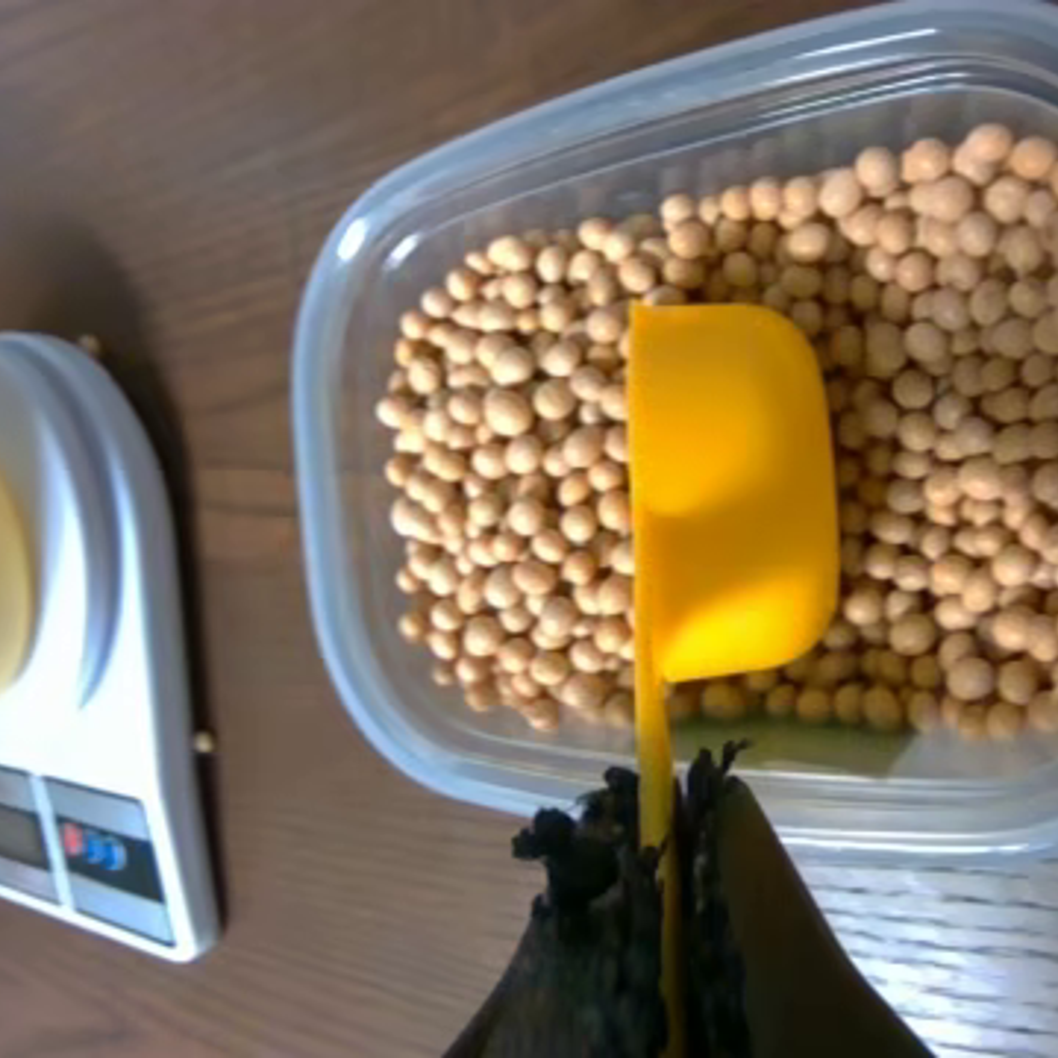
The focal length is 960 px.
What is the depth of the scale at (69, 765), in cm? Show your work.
True size ~ 21.9 cm
Edge pixels: (14, 334), (94, 931)
Size in the image = sqrt((94 - 14)**2 + (931 - 334)**2) = 602 px
Distance = focal length * true size / size in the image = 960 * 21.9 / 602 = 34.9 cm
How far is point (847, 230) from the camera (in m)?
0.151
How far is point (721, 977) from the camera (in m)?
0.062
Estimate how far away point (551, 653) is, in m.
0.176
